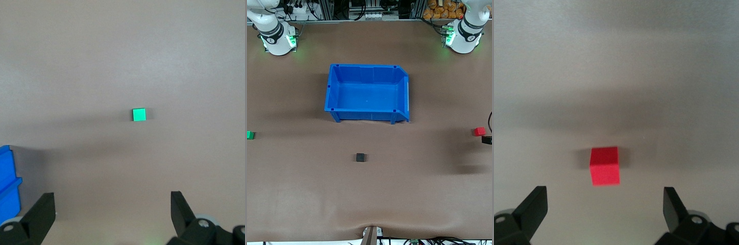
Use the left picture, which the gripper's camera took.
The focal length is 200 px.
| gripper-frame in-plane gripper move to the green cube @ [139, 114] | 0.053 m to the right, 0.034 m up |
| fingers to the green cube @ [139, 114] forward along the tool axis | 0.434 m |
